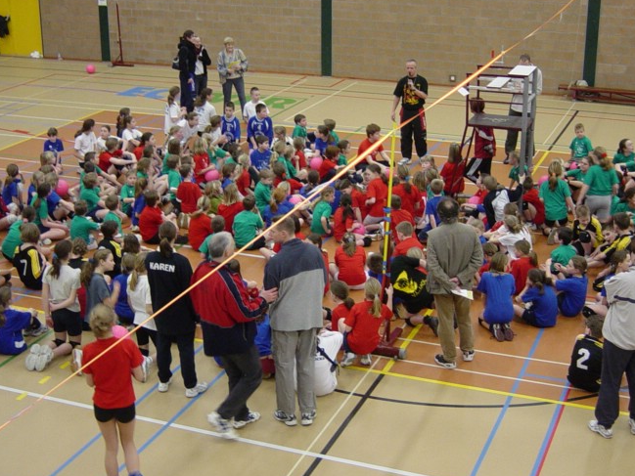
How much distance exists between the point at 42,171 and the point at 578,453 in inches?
334

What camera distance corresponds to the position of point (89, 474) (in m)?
7.09

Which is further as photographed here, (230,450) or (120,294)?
(120,294)

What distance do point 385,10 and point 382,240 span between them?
1133 centimetres

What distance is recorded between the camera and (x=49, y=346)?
8.98 metres

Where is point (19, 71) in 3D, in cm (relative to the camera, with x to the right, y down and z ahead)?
(-800, -446, 2350)

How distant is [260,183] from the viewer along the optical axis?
12300 millimetres

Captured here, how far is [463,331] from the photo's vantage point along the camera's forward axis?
8549 mm

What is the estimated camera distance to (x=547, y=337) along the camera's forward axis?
922cm

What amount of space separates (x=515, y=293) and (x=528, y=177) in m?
2.42

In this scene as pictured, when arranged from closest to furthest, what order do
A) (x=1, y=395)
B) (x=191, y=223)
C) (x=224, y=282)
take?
(x=224, y=282)
(x=1, y=395)
(x=191, y=223)

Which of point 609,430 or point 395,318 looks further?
point 395,318

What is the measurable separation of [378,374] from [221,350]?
6.49 feet

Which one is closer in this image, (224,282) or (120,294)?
(224,282)

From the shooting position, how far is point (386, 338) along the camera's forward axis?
901 cm

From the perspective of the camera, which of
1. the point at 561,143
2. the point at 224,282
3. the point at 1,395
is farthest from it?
the point at 561,143

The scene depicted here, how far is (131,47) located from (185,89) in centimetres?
717

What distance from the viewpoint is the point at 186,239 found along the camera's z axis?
11982 mm

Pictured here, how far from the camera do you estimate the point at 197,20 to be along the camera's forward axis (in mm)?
23109

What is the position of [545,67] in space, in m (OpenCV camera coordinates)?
(5.33, -3.98, 20.19)

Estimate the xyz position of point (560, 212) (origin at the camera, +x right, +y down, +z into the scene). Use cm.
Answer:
(331, -35, 1176)

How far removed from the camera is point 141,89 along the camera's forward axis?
70.1 feet

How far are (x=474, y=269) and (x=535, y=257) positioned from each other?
73.0 inches
